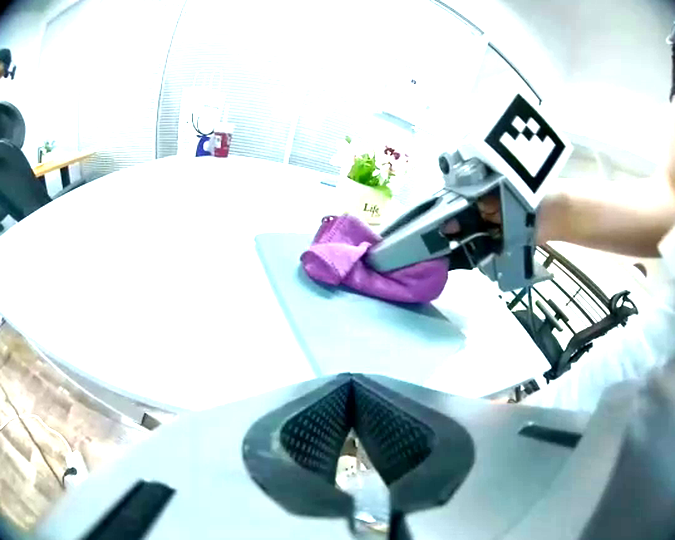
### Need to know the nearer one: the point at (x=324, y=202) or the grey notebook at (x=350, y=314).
the grey notebook at (x=350, y=314)

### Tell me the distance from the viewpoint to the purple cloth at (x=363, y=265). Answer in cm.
around 18.1 centimeters

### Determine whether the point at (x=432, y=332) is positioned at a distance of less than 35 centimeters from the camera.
yep

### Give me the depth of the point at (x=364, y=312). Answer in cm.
around 16.6 centimeters

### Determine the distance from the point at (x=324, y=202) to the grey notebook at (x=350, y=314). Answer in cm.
around 36.0 centimeters

